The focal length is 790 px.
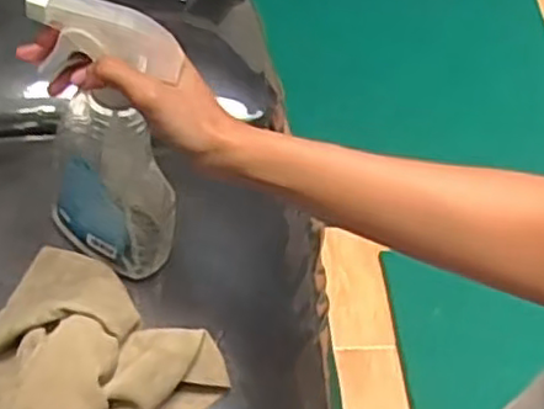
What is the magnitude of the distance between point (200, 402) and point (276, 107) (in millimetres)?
354

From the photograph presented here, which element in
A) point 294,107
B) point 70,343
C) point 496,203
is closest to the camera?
point 496,203

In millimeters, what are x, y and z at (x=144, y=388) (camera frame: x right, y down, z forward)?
(-80, 116, 495)

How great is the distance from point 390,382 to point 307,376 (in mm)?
763

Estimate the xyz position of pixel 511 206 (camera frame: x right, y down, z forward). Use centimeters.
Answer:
(12.3, 0.1, 41.7)

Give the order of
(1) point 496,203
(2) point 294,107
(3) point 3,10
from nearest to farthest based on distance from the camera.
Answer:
(1) point 496,203, (3) point 3,10, (2) point 294,107

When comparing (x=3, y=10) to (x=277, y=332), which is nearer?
(x=277, y=332)

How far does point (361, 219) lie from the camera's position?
0.452 metres

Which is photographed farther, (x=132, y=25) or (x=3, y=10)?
(x=3, y=10)

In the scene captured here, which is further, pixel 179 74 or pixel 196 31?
pixel 196 31

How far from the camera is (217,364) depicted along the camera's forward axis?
53.2cm

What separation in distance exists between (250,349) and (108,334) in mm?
106

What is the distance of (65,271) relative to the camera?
54.8 centimetres

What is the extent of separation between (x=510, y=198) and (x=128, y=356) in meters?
0.259

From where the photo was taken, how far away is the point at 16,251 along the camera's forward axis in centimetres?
57.3

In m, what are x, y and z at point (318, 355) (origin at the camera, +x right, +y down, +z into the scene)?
(0.034, 0.114, 0.604)

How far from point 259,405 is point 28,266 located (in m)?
0.193

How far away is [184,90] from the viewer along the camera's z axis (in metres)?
0.445

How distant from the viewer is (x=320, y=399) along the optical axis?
1.911 feet

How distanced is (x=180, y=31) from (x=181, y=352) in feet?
1.436

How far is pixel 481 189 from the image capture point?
16.82 inches

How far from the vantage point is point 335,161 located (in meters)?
0.445

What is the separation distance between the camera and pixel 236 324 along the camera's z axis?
55.5 centimetres
